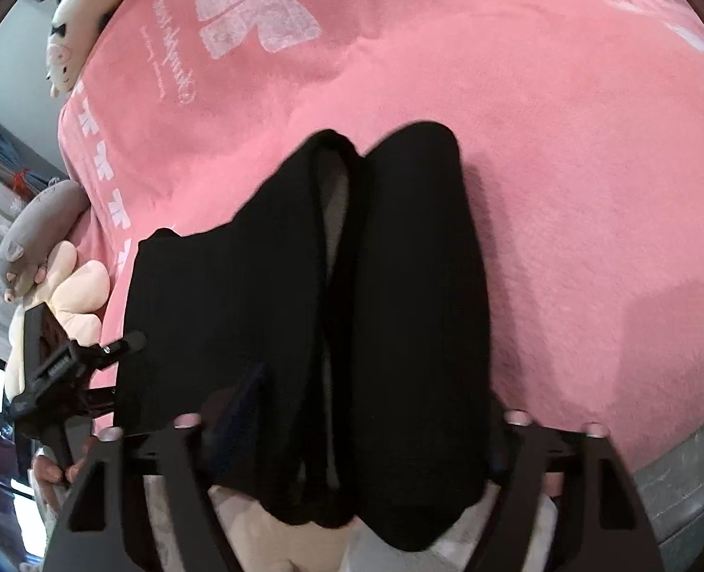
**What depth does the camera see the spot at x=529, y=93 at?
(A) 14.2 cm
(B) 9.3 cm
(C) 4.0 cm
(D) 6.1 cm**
A

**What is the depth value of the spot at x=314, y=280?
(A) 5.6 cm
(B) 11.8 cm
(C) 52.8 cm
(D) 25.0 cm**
B

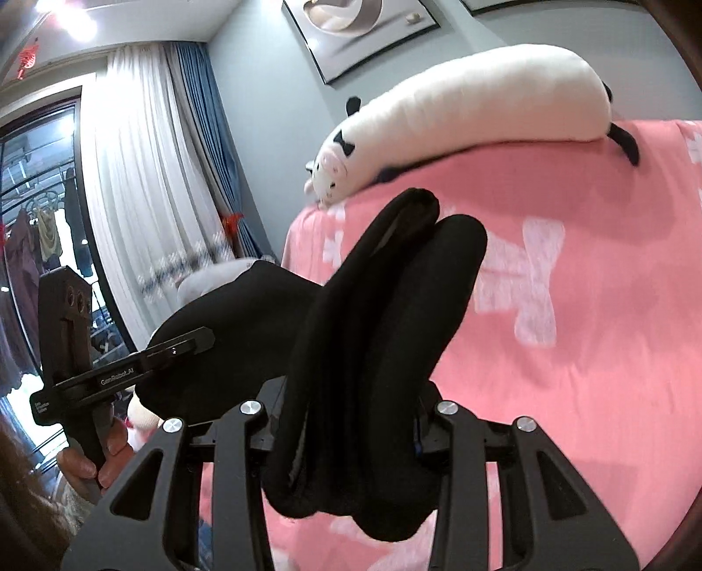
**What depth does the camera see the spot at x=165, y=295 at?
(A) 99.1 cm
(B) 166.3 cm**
A

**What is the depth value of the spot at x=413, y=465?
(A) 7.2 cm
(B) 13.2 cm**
A

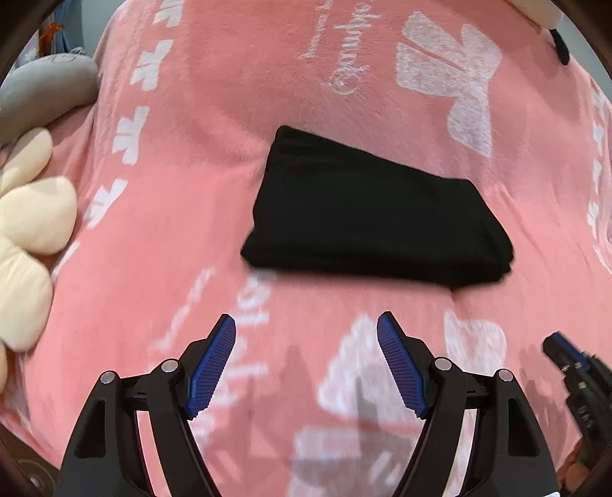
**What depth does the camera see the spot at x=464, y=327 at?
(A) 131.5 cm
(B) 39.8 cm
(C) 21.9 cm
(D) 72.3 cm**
C

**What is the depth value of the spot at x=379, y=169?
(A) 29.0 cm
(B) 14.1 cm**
A

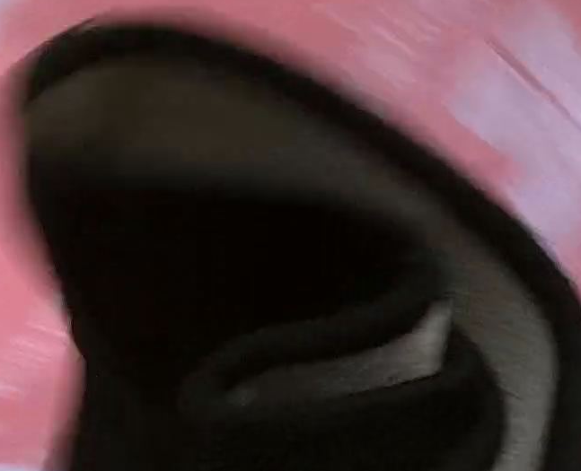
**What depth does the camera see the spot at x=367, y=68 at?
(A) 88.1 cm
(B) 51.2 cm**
B

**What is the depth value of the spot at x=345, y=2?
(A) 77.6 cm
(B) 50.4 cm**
B

